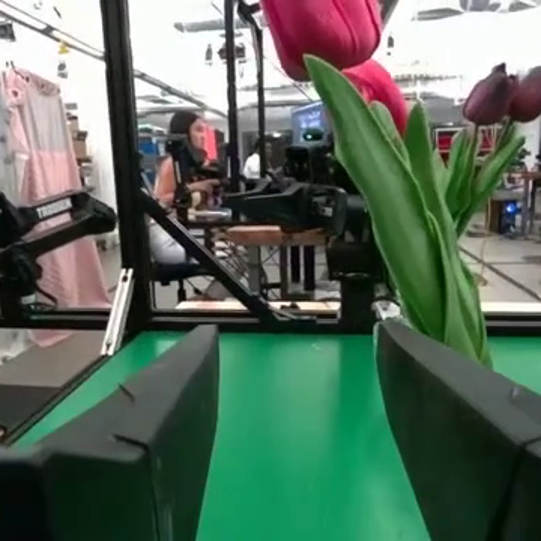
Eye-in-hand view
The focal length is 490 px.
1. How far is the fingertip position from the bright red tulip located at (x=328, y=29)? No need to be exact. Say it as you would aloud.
Nine centimetres.
